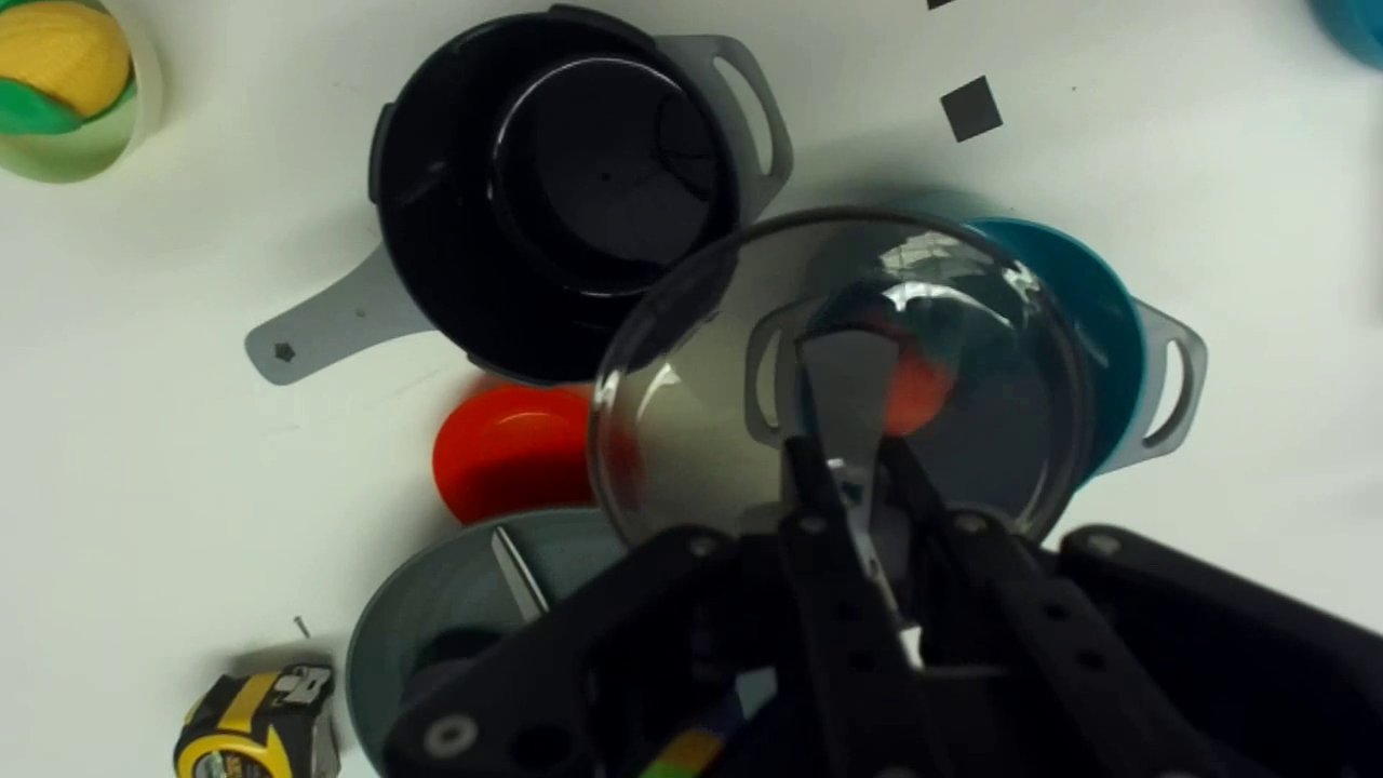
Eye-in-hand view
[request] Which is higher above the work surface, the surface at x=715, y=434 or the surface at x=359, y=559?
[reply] surface at x=715, y=434
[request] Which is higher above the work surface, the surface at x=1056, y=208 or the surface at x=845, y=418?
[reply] surface at x=845, y=418
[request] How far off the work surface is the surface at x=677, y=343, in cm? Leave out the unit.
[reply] 15.8
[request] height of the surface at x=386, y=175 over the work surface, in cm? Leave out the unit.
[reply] 7.7
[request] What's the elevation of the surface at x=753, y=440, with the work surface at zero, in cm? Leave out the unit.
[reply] 16.4
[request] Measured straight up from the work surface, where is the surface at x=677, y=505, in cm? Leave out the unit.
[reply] 16.6
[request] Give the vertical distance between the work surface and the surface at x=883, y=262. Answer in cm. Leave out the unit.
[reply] 15.8
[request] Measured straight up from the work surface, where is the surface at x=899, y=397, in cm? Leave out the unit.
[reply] 16.6
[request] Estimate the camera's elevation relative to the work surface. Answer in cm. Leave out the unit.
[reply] 32.2
